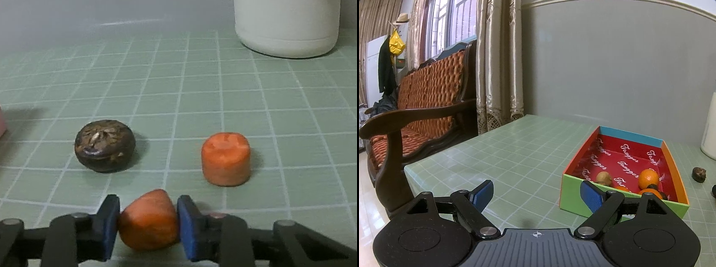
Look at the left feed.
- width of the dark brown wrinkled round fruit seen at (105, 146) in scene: 1.6 inches
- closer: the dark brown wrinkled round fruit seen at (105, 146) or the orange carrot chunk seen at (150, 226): The orange carrot chunk
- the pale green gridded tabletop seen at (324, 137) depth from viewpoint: 7.9 inches
